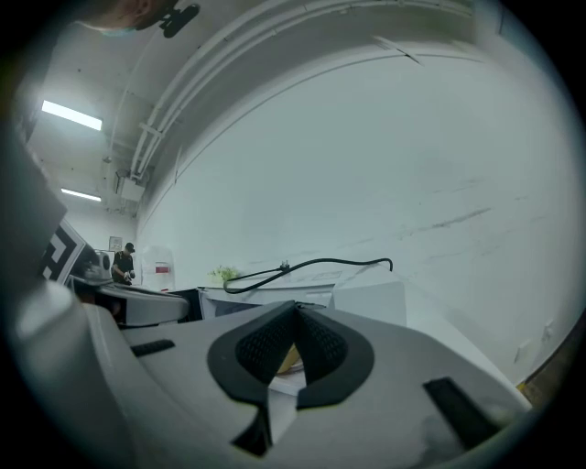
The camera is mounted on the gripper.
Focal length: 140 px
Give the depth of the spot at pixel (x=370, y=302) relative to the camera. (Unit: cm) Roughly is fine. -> about 14 cm
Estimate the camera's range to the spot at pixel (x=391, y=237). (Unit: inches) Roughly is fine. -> about 16 in
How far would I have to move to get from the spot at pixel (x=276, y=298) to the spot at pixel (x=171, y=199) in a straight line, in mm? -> about 1947 mm
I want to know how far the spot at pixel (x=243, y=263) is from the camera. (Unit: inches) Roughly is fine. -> about 26 in
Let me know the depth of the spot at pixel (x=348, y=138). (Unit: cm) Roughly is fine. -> about 51 cm
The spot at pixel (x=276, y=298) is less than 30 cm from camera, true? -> yes
